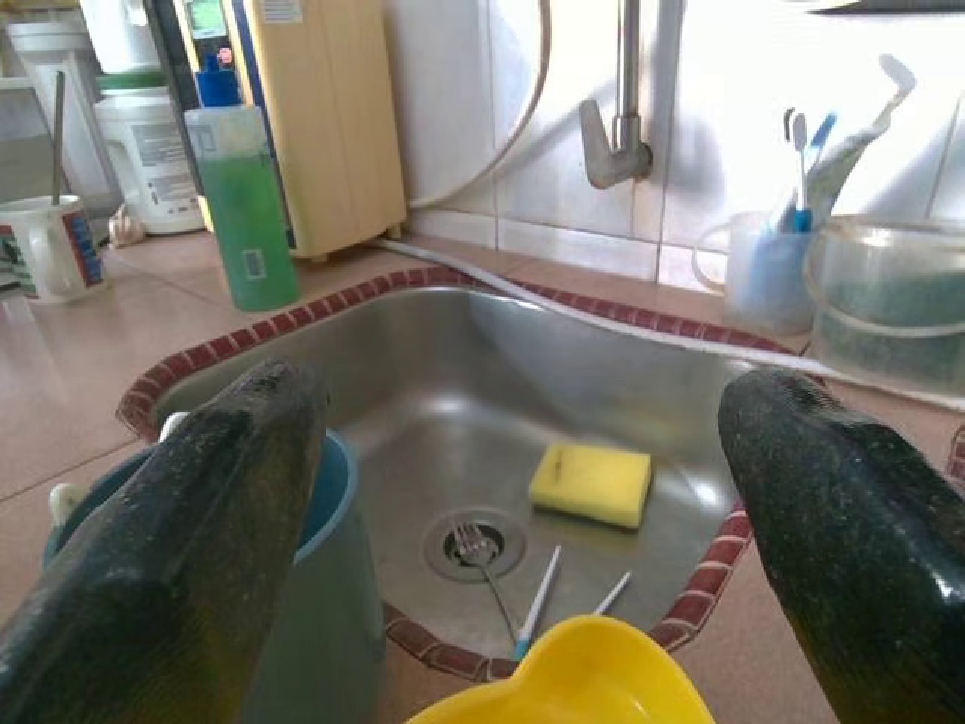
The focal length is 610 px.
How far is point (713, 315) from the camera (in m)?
0.495
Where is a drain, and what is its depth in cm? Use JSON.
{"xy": [441, 551], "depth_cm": 50.5}
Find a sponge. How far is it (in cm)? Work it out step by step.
Position in the image: (600, 483)
Edges: (539, 468), (646, 493)
Size in the image = √((646 − 539)² + (493 − 468)²) = 110 px
Actual size ≈ 9.5 cm
Distance = focal length × actual size / size in the image = 610 × 9.5 / 110 = 52.7 cm
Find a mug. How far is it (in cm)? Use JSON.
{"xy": [49, 248], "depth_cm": 56.9}
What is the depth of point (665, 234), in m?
0.547
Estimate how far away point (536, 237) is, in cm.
64.0
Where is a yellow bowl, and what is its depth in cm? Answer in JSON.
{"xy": [594, 670], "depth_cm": 14.2}
